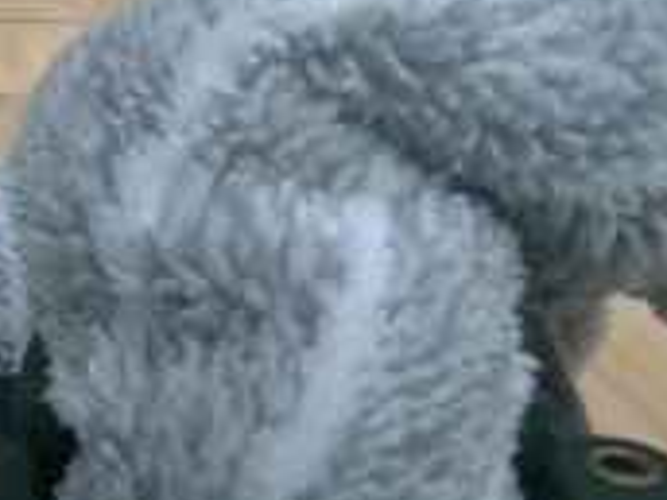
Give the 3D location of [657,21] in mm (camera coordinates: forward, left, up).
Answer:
(81, -28, 20)

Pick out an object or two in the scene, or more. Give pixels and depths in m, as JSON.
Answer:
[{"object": "fluffy cloth", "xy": [316, 354], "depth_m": 0.068}]

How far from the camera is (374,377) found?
0.069m

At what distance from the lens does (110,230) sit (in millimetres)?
73

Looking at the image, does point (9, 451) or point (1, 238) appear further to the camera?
point (1, 238)

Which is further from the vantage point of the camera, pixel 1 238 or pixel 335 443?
pixel 1 238

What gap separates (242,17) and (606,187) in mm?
36

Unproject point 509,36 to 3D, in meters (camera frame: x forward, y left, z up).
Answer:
(0.078, -0.015, 0.018)

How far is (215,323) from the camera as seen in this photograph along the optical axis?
0.229ft

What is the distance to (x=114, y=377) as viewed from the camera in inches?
2.78

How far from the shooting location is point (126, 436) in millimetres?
68

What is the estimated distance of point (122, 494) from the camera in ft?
0.218

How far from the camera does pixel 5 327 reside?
0.091 m

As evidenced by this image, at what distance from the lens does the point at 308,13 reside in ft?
0.257

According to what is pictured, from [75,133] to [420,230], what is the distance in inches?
1.32

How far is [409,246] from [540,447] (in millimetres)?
23
